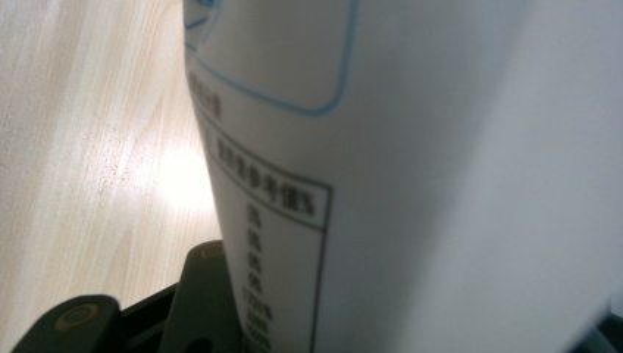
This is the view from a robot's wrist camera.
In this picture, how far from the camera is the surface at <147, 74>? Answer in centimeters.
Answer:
19.7 cm
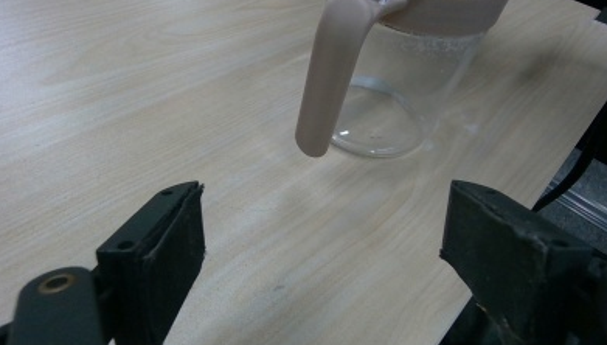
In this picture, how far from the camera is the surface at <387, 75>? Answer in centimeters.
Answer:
15.7 cm
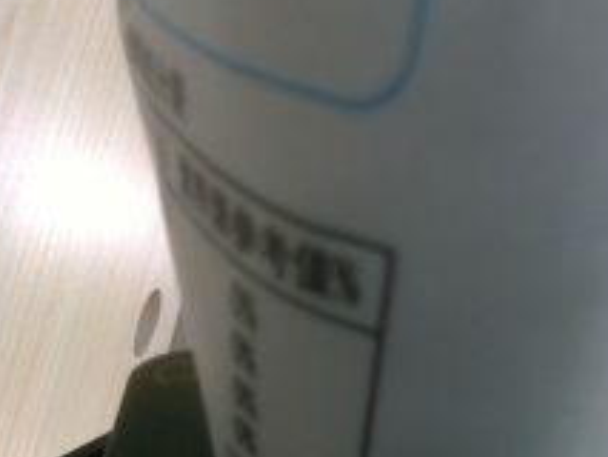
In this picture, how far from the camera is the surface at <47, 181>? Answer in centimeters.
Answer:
26.3 cm
